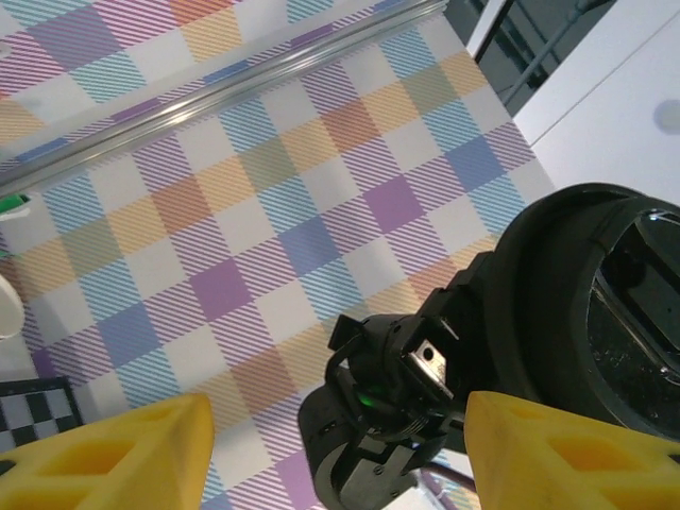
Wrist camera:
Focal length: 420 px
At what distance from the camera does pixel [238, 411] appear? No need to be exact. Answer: ~71 centimetres
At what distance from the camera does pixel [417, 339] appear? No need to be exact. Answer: ~19 centimetres
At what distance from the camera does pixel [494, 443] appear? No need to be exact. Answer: ~8 centimetres
